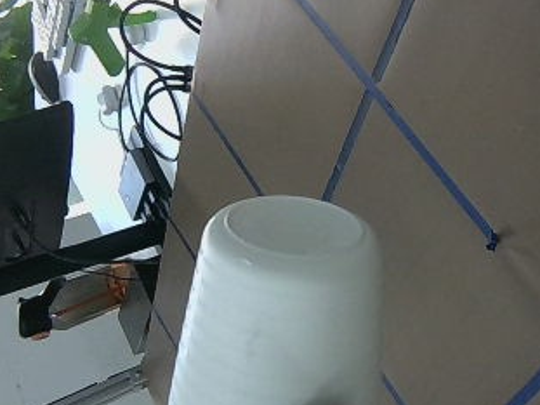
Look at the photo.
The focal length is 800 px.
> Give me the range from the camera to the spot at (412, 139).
~23.1 in
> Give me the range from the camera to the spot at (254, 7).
~28.5 in
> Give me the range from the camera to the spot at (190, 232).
~41.4 in
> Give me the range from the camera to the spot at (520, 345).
~21.9 in
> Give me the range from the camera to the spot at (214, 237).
~10.9 in
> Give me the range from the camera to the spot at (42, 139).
~43.1 in
